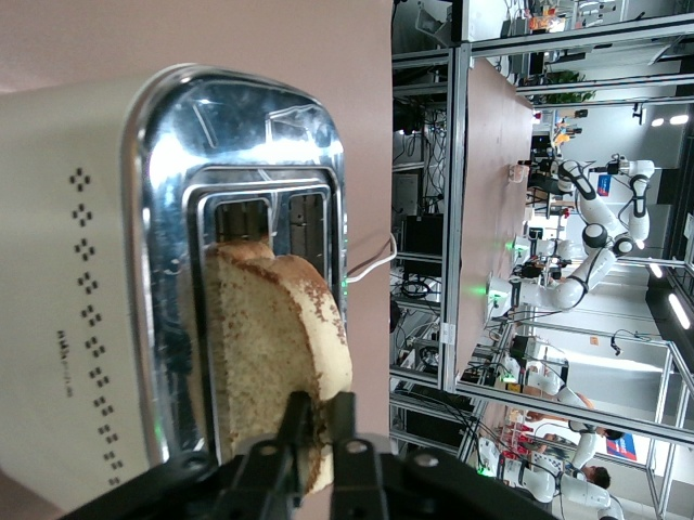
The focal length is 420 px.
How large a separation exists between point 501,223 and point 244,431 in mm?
2225

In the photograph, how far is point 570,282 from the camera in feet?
6.242

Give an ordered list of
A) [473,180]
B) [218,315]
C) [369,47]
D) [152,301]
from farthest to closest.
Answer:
[473,180], [369,47], [218,315], [152,301]

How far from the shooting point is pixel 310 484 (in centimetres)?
14.9

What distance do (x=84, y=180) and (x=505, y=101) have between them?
2.140m

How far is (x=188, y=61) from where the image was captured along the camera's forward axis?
0.364m

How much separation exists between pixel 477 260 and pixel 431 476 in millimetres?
1695

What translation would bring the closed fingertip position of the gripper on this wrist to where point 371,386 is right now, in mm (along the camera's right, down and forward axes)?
(53, 179, 642)

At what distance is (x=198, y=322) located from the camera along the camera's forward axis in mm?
167

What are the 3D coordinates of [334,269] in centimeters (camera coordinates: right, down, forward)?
(-0.9, 0.5, 26.5)

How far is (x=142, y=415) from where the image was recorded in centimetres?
15.9

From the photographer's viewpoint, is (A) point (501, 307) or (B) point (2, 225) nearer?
(B) point (2, 225)

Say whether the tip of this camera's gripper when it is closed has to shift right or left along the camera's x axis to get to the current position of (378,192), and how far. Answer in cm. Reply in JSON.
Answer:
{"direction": "right", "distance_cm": 6.4}

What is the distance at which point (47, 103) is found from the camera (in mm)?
171

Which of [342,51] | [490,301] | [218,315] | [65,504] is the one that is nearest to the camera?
[218,315]

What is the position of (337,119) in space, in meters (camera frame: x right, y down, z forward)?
(-0.017, -0.205, 0.603)

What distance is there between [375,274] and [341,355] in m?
0.623

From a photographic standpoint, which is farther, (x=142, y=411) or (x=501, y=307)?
(x=501, y=307)

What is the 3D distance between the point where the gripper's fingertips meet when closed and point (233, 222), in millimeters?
89

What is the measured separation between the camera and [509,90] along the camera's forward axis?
205.1 centimetres

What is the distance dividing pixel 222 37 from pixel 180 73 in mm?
290

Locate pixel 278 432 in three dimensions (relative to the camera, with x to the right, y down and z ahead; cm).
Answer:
(-2.2, 5.3, 12.9)

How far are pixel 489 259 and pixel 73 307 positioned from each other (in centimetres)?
199.4

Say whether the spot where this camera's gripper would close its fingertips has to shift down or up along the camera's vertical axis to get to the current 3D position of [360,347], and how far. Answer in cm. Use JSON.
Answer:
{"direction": "down", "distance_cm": 9.1}

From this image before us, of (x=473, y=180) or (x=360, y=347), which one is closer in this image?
(x=360, y=347)

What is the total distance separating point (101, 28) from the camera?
296 millimetres

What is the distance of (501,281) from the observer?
6.728 ft
